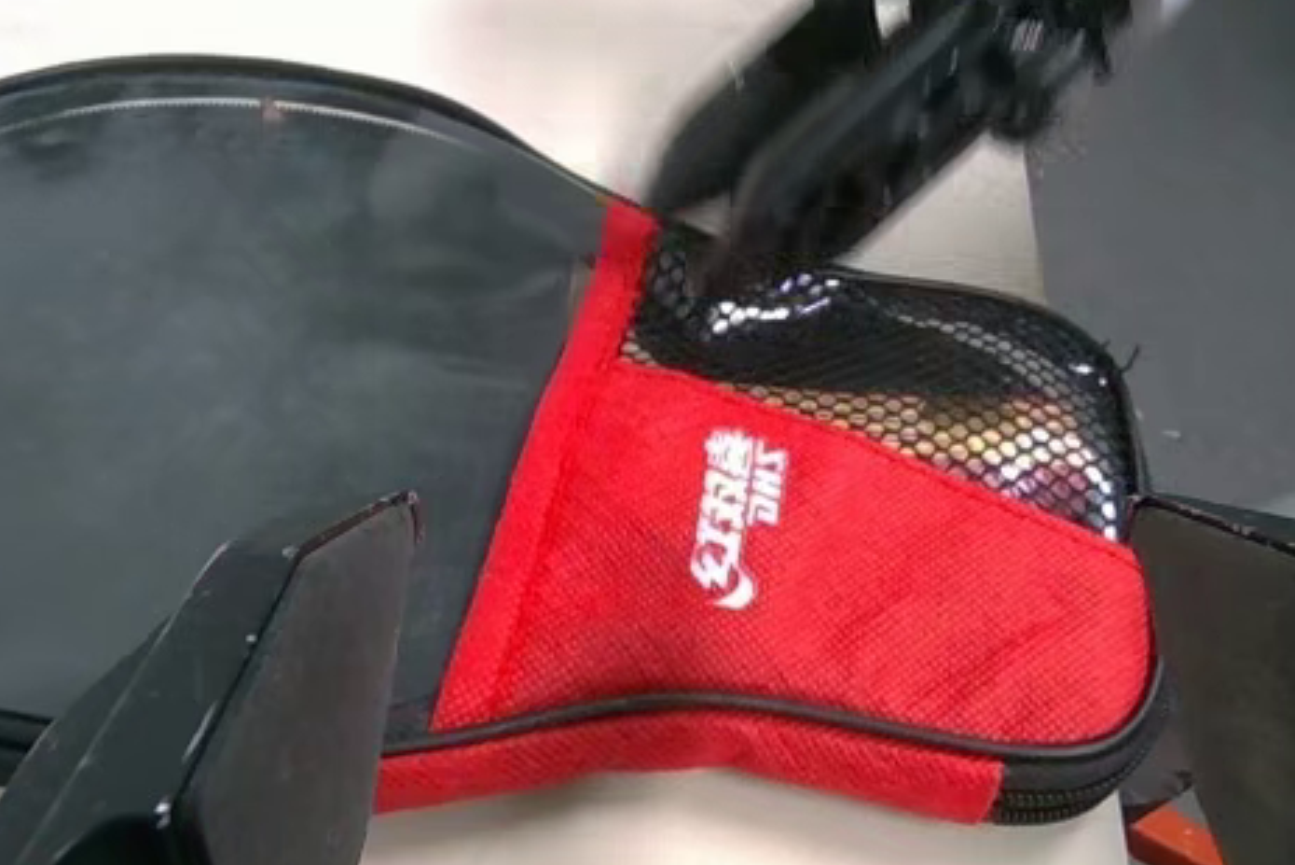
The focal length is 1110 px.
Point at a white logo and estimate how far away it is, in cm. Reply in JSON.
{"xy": [737, 552], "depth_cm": 20.9}
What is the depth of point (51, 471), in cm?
19.8
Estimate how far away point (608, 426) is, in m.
0.225
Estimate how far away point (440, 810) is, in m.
0.179
